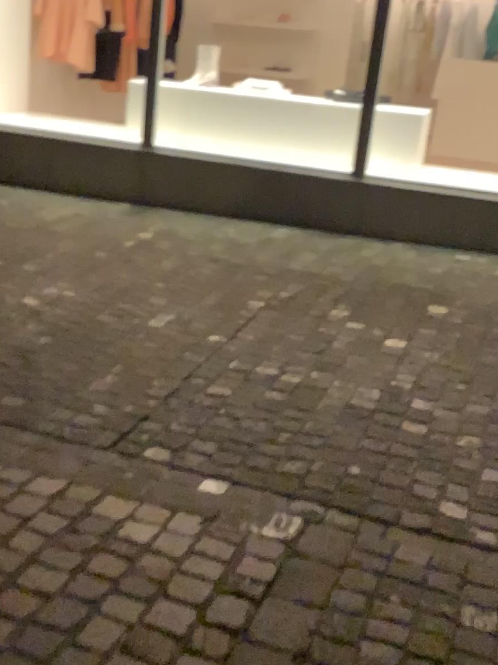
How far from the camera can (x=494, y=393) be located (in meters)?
3.72

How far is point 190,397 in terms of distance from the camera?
3452 mm

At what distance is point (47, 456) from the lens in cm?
291

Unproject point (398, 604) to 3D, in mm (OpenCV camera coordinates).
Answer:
(370, 678, 2338)

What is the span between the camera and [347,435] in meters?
3.26

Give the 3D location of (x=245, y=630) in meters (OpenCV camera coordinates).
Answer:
(-0.01, 0.70, 2.18)

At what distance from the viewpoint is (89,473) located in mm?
2835

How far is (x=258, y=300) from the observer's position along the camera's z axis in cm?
457

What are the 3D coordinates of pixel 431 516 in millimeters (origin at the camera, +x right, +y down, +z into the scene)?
(543, 546, 2785)

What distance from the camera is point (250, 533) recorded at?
2.60 meters

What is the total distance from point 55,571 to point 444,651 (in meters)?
0.96

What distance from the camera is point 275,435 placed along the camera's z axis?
3212mm

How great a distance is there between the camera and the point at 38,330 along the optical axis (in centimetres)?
396
